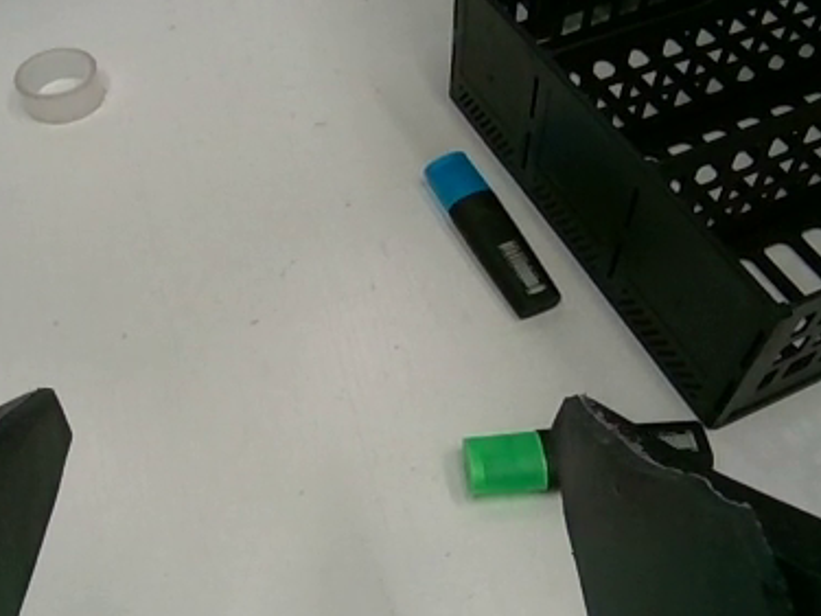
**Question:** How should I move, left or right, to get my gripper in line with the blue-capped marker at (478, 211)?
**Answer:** Right.

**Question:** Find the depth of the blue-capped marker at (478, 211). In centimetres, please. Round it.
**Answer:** 44 centimeters.

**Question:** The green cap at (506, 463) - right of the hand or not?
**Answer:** Yes.

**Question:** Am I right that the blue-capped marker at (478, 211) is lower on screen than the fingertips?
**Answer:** No.

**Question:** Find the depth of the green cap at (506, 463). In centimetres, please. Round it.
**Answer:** 36 centimeters.

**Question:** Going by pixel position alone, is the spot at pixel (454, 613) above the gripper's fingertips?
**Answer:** No.

